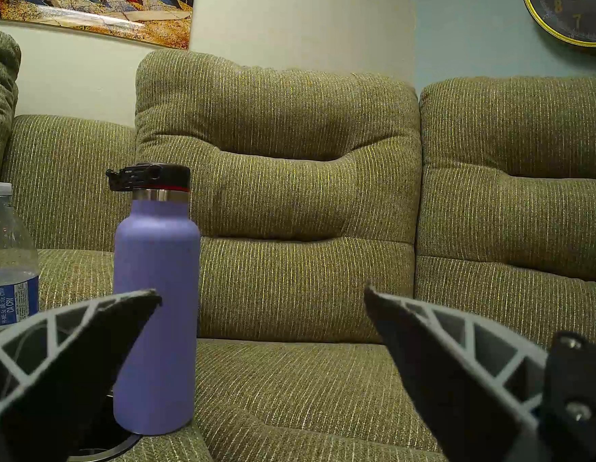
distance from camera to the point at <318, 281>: 68.4 centimetres
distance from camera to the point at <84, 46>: 89.7 centimetres
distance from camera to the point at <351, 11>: 142.8 centimetres
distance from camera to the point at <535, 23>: 112.1 centimetres
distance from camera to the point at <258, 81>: 75.0 centimetres
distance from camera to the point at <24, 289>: 20.3 centimetres
